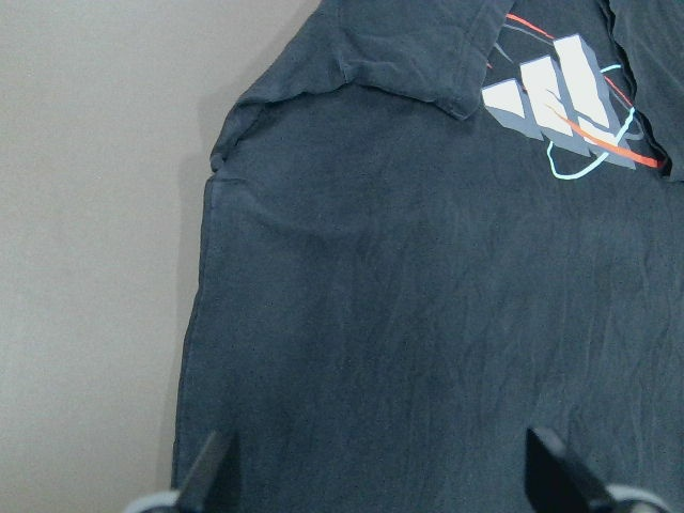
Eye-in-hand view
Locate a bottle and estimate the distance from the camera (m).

No bottle in view, so I can't say.

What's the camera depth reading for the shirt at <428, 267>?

It's about 0.310 m away.

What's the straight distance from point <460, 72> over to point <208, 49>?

0.160 m or so.

